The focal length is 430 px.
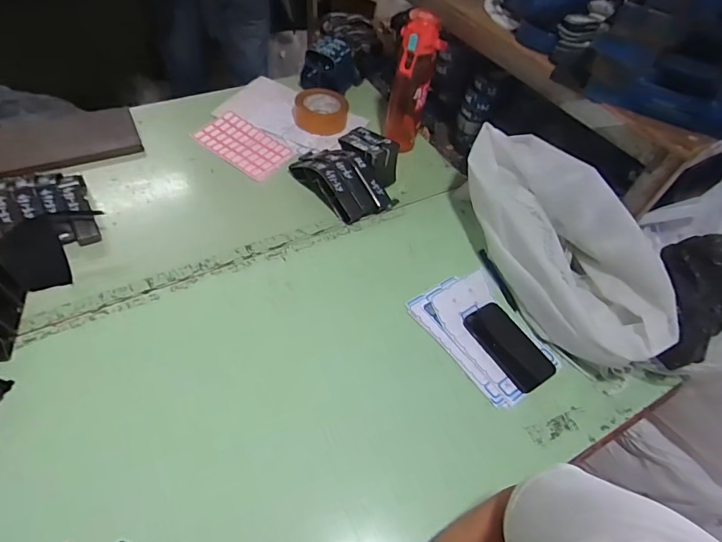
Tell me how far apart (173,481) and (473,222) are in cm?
65.4

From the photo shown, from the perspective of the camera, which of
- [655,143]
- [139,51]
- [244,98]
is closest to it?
[655,143]

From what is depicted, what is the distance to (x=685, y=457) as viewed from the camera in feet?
2.43

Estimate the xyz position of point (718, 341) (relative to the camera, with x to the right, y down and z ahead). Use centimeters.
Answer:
(49.7, 9.8, 60.0)

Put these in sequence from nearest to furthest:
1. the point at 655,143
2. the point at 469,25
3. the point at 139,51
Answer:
the point at 655,143 → the point at 469,25 → the point at 139,51

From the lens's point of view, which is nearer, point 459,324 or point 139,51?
point 459,324

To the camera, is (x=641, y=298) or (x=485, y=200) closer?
(x=641, y=298)

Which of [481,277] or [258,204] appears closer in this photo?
[481,277]

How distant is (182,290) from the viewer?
69.5 cm

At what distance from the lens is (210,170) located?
88.0 cm

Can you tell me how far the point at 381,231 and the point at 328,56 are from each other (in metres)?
0.47

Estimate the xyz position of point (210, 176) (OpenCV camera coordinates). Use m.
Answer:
(-0.306, -0.191, 0.870)

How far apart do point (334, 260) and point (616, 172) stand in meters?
0.51

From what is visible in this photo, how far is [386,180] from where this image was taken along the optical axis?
2.905 feet

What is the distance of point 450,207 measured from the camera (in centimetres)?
86.9

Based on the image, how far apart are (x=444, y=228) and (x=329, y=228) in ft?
0.73

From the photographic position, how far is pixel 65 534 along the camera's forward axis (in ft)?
1.60

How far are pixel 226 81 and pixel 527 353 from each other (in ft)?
3.93

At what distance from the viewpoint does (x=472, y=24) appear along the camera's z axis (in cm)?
83.1

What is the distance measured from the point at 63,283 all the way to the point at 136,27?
1468 millimetres

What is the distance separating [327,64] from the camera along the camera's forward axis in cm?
102.0

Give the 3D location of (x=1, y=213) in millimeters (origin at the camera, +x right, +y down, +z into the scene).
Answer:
(-580, -93, 685)

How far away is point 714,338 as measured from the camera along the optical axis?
59.8cm
